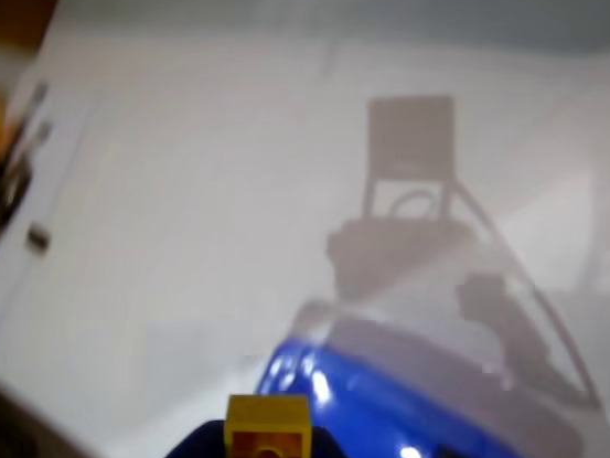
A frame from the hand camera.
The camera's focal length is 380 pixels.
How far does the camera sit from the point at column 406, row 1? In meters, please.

It's roughly 0.284m from the lens.

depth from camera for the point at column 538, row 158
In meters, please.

Maybe 0.246m.

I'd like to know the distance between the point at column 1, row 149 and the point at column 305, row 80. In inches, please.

The distance is about 15.6in.

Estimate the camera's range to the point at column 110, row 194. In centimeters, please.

About 37.0cm from the camera.

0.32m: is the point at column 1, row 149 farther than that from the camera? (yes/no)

Yes.

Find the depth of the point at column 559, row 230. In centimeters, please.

It's roughly 23.9cm from the lens.

